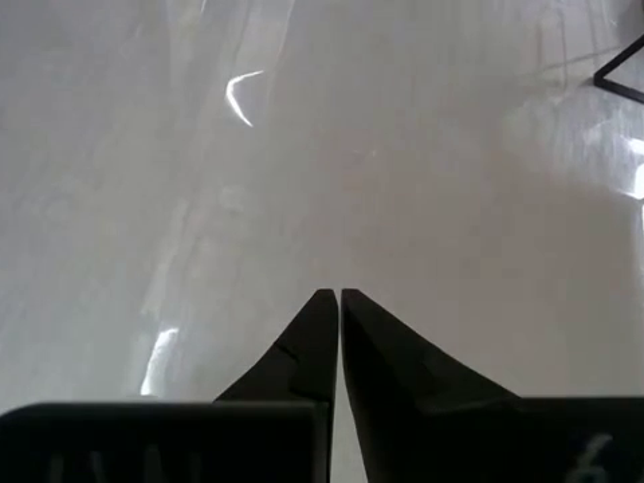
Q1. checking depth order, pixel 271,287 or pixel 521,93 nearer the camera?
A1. pixel 271,287

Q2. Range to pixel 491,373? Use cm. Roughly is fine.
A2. approximately 28 centimeters

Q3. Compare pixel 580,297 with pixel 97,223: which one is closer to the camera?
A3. pixel 97,223

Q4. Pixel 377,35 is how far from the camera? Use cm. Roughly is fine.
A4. approximately 35 centimeters

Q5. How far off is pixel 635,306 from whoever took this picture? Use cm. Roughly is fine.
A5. approximately 33 centimeters

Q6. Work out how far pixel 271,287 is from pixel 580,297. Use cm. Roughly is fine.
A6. approximately 22 centimeters

